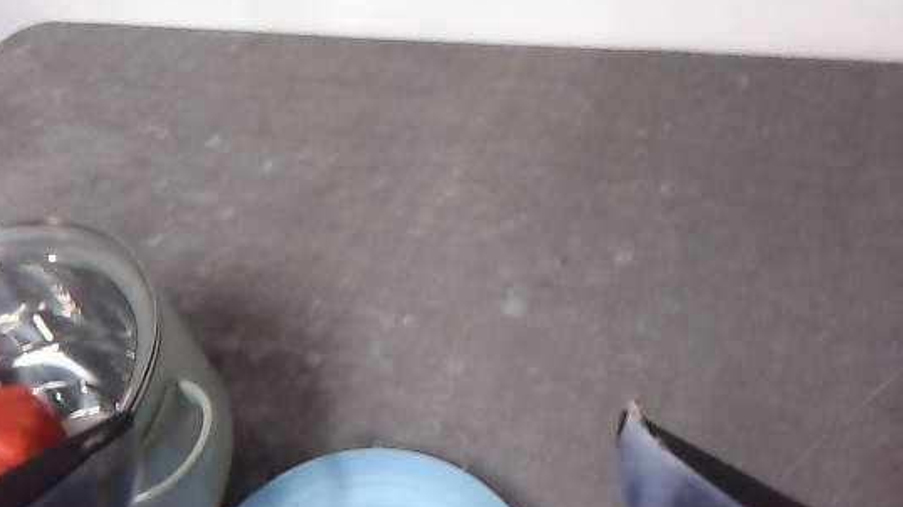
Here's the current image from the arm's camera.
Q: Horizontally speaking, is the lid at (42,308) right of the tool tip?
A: no
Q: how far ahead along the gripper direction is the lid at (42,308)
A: Estimated 337mm.
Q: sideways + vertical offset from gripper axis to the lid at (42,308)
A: Go 217mm left and 119mm down.
